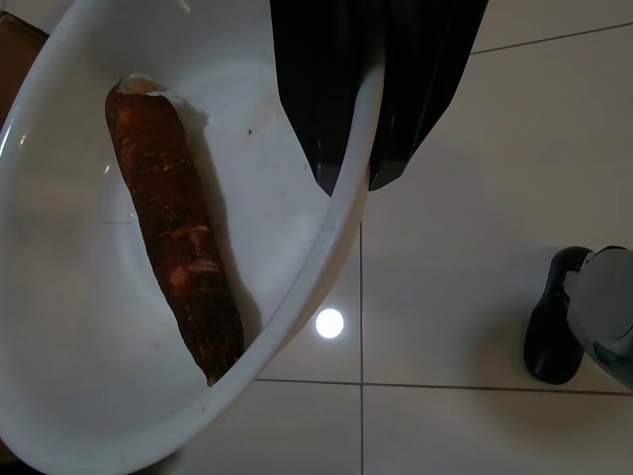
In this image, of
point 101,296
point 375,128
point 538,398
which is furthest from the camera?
point 538,398

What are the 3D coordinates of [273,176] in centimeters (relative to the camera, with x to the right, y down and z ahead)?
(-1.4, -2.2, 12.8)

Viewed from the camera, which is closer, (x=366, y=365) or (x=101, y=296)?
(x=101, y=296)

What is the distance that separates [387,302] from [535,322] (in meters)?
0.208

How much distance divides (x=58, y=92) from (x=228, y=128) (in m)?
0.076

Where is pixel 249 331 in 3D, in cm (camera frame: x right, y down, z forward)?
(-2.0, 2.6, 11.8)

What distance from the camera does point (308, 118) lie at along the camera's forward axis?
0.242 feet

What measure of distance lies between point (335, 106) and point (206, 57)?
102 mm

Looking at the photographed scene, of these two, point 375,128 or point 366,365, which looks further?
point 366,365

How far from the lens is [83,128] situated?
0.167m

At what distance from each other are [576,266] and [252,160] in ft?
1.750

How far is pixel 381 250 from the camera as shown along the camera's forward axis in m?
0.628

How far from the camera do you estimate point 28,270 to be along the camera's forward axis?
15.7 centimetres

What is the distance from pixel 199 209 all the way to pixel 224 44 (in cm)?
6.3

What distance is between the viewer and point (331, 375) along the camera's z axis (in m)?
0.607

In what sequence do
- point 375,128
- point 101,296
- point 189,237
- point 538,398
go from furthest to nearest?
point 538,398 > point 101,296 > point 189,237 > point 375,128

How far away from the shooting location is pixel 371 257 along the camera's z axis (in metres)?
0.630

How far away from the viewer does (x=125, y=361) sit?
5.45 inches

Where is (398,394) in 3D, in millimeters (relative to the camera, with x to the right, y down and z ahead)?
(121, 223, 580)

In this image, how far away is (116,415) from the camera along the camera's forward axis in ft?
0.388

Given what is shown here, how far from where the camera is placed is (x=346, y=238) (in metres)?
0.072

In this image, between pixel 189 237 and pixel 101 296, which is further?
pixel 101 296

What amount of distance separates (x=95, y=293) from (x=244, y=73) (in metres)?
0.105
